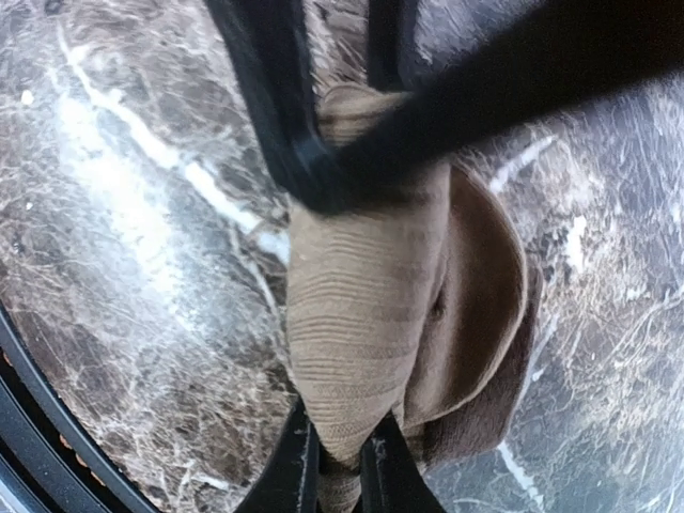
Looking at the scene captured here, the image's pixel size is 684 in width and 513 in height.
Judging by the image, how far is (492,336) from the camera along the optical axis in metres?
0.086

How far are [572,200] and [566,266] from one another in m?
0.022

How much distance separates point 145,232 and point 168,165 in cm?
1.8

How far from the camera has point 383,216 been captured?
59 millimetres

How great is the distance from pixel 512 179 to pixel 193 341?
0.329ft

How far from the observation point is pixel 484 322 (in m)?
0.087

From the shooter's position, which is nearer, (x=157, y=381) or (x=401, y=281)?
(x=401, y=281)

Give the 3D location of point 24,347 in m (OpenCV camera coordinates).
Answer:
(-0.093, 0.027, 0.081)

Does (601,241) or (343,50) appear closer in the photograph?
(343,50)

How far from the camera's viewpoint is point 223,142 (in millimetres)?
84

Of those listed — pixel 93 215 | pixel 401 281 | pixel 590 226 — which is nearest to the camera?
pixel 401 281

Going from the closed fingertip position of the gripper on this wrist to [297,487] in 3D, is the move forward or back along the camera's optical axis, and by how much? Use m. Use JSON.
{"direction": "back", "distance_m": 0.037}

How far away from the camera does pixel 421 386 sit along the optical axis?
8.7 centimetres

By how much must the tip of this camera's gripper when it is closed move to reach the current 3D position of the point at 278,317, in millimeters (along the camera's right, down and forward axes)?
(-15, -14, 12)

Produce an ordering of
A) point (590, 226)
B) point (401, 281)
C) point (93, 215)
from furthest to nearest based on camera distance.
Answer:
point (590, 226)
point (93, 215)
point (401, 281)

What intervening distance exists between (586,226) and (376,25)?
0.093 meters

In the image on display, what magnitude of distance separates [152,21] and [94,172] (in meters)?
0.043

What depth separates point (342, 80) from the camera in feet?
0.282

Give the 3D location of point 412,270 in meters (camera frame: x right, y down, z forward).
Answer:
(0.014, 0.002, 0.061)

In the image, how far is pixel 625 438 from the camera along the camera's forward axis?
0.427ft

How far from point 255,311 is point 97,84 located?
74 millimetres

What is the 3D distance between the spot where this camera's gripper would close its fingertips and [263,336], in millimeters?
24

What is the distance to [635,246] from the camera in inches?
4.35

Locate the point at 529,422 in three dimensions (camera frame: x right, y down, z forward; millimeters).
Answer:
(74, 61, 113)

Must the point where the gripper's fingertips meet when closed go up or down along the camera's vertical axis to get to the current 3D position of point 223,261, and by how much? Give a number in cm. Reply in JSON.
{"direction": "up", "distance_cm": 2.9}

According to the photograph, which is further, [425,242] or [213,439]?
[213,439]

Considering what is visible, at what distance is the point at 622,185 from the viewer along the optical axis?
105 millimetres
